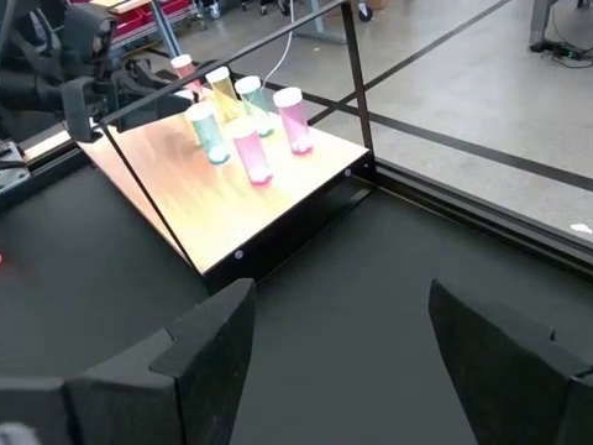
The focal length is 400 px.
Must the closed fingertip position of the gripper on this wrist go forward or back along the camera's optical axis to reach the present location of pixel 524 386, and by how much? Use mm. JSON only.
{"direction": "back", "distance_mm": 43}

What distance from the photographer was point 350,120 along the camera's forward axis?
2.229 m

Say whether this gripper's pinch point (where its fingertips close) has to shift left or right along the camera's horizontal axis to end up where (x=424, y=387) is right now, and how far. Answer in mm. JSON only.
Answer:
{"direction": "right", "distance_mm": 69}

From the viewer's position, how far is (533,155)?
1638 millimetres

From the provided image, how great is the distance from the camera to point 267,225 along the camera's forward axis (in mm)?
339

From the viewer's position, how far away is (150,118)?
431mm

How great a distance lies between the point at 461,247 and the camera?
32.5cm

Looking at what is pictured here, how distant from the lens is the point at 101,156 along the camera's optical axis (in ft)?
1.700

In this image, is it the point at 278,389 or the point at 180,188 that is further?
the point at 180,188

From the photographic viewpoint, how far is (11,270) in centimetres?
46.4

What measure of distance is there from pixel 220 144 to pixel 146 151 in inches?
4.93

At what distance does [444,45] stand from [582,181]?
159.9cm

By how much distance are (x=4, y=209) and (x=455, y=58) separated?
8.440ft

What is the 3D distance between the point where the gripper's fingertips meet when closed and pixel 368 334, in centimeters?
19.5

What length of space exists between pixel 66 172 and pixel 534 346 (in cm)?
68.3

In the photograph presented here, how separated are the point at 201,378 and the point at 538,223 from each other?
316mm

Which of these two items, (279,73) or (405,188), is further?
(279,73)

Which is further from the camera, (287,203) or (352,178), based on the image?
(352,178)

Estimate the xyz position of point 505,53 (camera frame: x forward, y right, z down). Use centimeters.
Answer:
(235.4, 125.7, -101.2)

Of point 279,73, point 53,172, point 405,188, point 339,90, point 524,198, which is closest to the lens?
point 405,188

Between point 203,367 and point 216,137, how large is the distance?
37.9 centimetres

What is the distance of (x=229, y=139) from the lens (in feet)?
1.509

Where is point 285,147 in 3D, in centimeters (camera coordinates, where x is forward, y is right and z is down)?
(42.2, -1.1, -7.9)

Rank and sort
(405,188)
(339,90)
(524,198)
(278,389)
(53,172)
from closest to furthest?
1. (278,389)
2. (405,188)
3. (53,172)
4. (524,198)
5. (339,90)

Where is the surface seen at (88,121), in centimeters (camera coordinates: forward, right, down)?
(36.8, -19.1, -9.3)

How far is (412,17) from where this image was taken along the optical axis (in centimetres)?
318.5

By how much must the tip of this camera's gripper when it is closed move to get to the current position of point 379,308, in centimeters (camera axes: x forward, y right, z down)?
(19.4, 5.1, 4.6)
